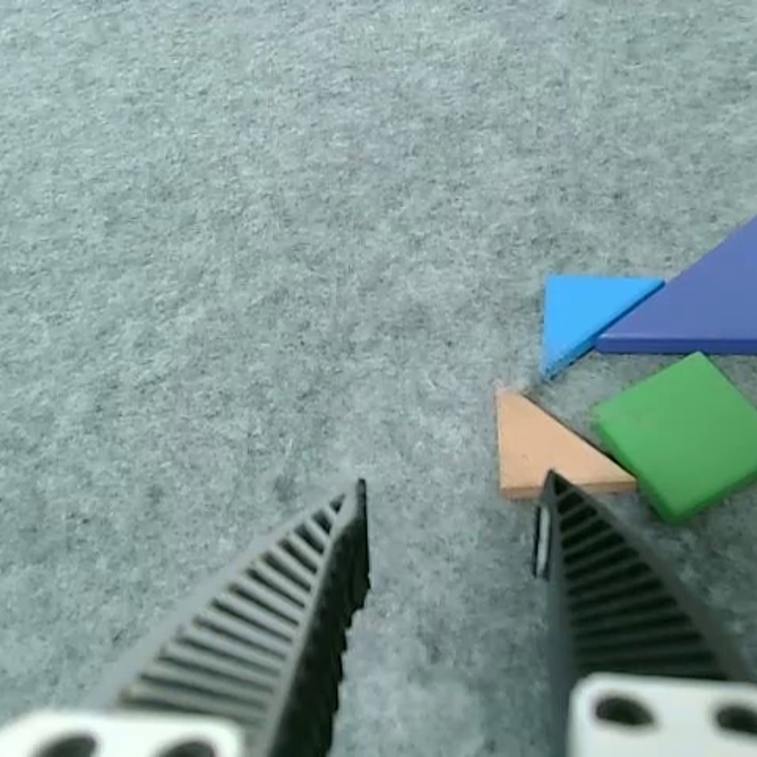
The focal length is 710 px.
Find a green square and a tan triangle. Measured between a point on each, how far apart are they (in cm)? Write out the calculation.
Green square: pixel (683, 429), depth ~ 17.1 cm
Tan triangle: pixel (535, 442), depth ~ 17.9 cm
Offset in the image plane ~ 3.4 cm
Depth offset = 17.9 - 17.1 = 0.8 cm
Distance = sqrt(offset in the image plane**2 + depth offset**2) = sqrt(3.4**2 + 0.8**2) = 3.5 cm
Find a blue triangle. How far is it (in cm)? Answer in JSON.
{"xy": [718, 308], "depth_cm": 19.3}
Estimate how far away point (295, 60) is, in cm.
26.7
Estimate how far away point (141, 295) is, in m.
0.210
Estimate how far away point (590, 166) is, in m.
0.230
